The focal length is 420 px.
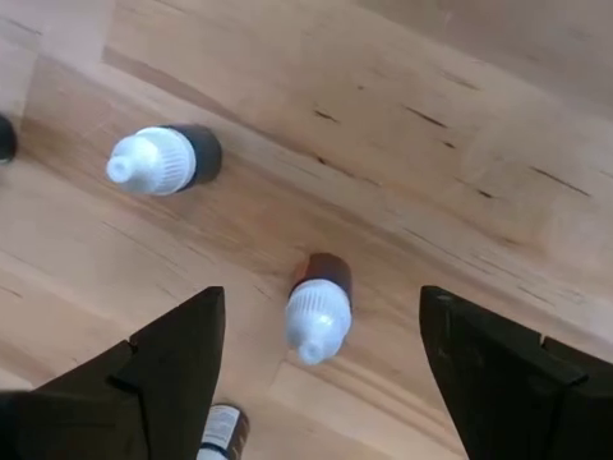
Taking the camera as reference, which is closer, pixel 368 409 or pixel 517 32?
pixel 517 32

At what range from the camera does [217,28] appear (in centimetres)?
12.1

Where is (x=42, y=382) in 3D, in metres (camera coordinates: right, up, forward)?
(-0.105, -0.061, 0.158)

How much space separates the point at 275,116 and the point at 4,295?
0.125 metres

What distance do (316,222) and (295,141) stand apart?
2.7 cm

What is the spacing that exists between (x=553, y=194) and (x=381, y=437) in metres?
0.101

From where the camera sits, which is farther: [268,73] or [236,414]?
[236,414]

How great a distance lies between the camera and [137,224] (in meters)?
0.139

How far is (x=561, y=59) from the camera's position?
4.62 inches

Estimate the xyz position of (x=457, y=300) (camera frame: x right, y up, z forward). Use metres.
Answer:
(0.034, -0.016, 0.095)

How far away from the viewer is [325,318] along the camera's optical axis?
0.339ft

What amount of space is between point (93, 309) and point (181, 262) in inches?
1.61

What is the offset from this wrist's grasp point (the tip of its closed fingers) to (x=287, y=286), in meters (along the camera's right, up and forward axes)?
(-0.012, 0.000, 0.031)

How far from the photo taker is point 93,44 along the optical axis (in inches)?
4.97

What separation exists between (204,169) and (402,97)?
62 mm

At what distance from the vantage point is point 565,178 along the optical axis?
0.410 feet

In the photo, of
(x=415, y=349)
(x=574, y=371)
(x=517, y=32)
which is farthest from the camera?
(x=415, y=349)

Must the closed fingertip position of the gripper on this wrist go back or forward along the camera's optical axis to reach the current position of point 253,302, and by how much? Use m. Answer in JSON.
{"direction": "forward", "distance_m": 0.032}

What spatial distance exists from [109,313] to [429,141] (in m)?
0.126

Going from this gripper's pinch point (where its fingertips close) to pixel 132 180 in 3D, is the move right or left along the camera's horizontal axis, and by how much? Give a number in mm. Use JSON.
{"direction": "left", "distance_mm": 45}

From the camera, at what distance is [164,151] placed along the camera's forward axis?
0.097 m

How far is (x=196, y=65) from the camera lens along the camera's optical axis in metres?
0.124

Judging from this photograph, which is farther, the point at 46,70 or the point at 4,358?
the point at 4,358

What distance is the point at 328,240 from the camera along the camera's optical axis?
0.137 metres

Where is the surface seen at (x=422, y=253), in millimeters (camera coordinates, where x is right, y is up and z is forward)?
(37, -8, 135)

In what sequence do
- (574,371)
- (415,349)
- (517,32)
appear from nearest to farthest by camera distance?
(574,371), (517,32), (415,349)

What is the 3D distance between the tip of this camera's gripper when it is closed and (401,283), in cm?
3.8
